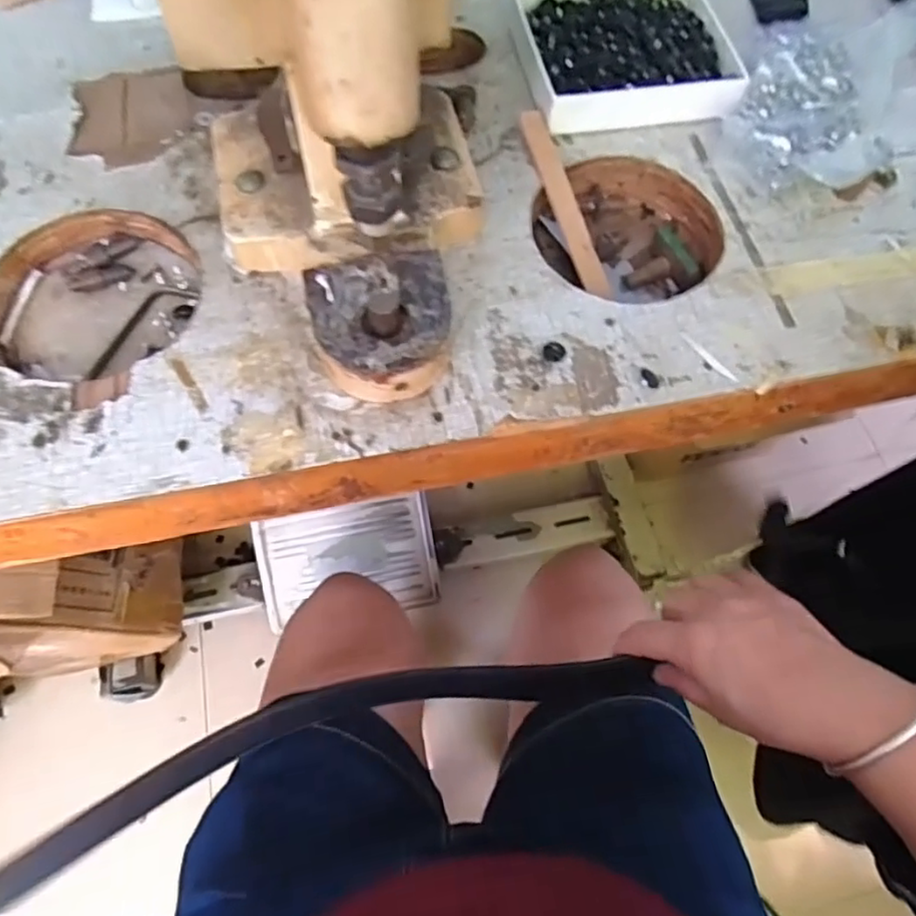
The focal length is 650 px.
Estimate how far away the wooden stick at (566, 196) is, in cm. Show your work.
Opposite edges: (527, 111), (602, 298)
Real size: about 12.5 cm
Apparent size = sqrt((602 - 527)^2 + (298 - 111)^2) = 201 px
Depth = focal length * real size / apparent size = 650 * 12.5 / 201 = 40.4 cm
